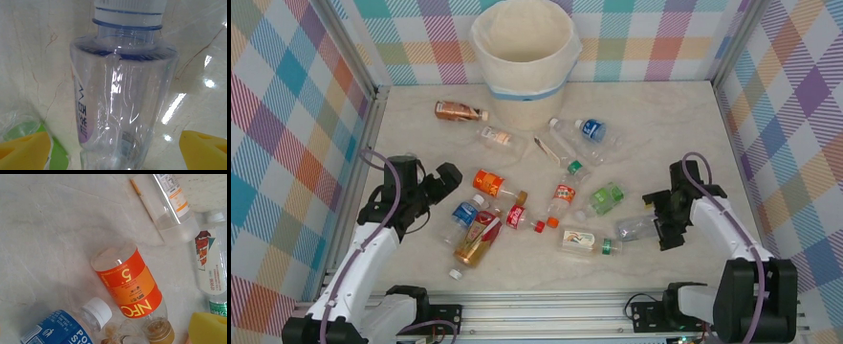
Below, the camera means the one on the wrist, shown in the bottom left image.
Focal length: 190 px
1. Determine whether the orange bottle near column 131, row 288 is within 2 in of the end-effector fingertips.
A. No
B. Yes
A. No
